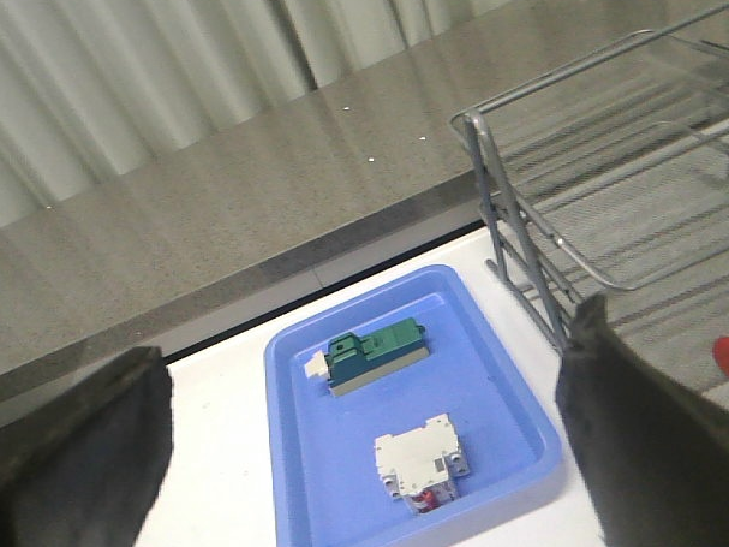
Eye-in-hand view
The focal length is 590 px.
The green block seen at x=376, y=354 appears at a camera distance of 63.4cm.
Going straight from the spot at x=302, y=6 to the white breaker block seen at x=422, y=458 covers 88.7cm.
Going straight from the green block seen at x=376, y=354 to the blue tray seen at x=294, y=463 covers 13.6cm.
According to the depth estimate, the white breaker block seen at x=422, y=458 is 51.1cm from the camera.
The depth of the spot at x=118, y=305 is 80.1cm.
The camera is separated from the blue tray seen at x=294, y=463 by 58.6cm.
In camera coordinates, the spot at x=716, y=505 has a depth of 7.2cm.
